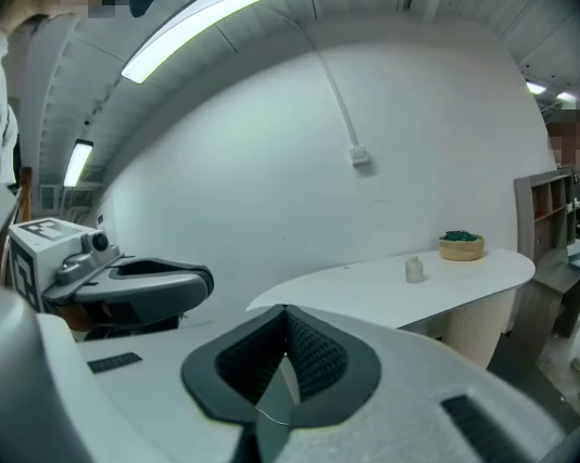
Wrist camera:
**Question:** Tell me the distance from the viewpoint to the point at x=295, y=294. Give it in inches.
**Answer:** Approximately 28.2 inches

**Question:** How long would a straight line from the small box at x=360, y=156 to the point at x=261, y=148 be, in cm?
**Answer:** Approximately 60.6 centimetres

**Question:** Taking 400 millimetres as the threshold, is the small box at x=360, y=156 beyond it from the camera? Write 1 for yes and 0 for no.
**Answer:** 1

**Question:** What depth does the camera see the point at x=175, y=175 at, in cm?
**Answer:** Approximately 119.9 centimetres

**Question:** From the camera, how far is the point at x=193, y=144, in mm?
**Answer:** Approximately 1113 millimetres

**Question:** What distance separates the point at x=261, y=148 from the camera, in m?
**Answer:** Approximately 0.972 metres

